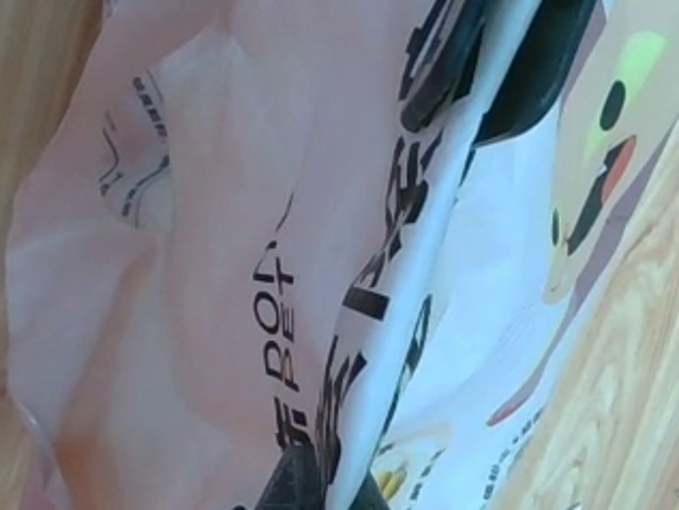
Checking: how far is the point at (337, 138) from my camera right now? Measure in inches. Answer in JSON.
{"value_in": 5.6}
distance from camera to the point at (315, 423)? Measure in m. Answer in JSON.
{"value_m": 0.130}
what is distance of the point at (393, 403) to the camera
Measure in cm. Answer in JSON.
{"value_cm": 11.2}
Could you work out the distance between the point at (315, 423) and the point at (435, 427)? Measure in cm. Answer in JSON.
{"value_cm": 4.3}
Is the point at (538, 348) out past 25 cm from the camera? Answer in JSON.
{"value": false}
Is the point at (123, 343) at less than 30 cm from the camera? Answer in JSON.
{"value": true}
